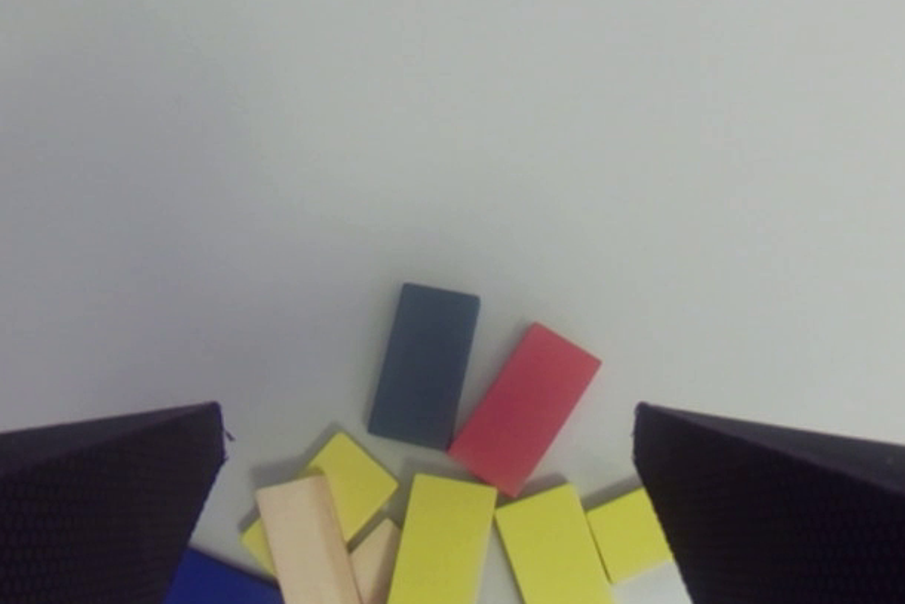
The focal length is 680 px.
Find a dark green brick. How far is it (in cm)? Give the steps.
Position in the image: (425, 361)
Endpoints: (407, 442), (439, 288)
Span in the image = √((439 - 407)² + (442 - 288)²) = 157 px
Real span ≈ 4.2 cm
Distance = focal length · real span / span in the image = 680 · 4.2 / 157 = 18.2 cm
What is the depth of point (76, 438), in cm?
7.1
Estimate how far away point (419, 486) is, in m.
0.16
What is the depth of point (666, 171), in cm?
19.3
